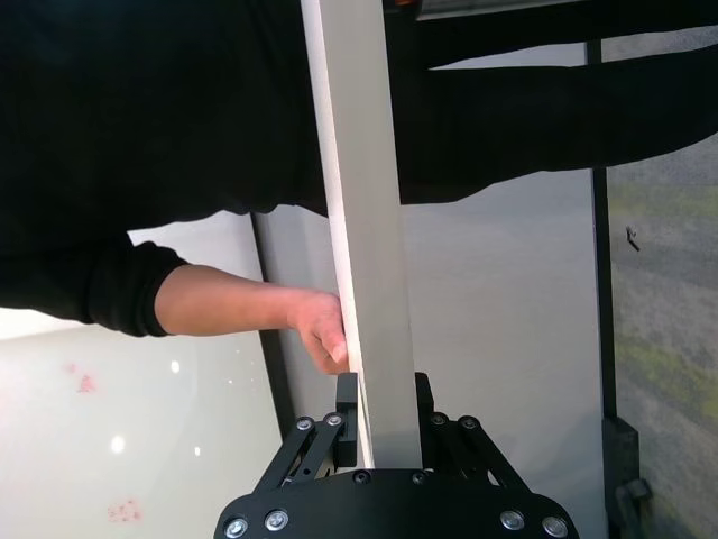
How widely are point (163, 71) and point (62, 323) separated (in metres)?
1.03

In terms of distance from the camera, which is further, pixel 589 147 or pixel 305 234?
pixel 305 234

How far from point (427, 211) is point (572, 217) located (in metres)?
0.43

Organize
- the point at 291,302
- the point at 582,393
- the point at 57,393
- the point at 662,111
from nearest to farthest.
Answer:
the point at 291,302 < the point at 662,111 < the point at 57,393 < the point at 582,393

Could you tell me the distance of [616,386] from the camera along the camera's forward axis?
1.37 meters

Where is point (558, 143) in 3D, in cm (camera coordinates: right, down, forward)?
(29.0, -18.6, 62.2)

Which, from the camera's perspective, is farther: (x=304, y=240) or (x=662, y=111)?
(x=304, y=240)

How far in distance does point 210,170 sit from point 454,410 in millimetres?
1119

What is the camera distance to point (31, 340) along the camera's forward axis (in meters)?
1.21

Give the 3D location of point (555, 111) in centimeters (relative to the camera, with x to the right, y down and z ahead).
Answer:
(27.8, -22.4, 60.2)

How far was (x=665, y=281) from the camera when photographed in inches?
42.61

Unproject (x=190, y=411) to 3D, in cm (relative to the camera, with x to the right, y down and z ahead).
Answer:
(-48.5, 40.7, 129.8)

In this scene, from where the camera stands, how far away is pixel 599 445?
144.0 centimetres

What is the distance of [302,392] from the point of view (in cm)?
131.2

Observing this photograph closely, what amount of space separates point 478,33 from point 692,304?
0.85m

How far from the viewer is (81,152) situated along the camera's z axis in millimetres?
455

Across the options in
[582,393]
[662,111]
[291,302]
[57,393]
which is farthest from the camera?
[582,393]

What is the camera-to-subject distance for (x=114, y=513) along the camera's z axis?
133.4 centimetres

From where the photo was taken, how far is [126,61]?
1.452 feet

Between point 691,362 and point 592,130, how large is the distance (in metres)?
0.76

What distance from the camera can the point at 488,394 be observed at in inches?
53.98

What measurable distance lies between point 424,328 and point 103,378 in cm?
93.9

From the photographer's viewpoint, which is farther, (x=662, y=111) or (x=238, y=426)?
(x=238, y=426)
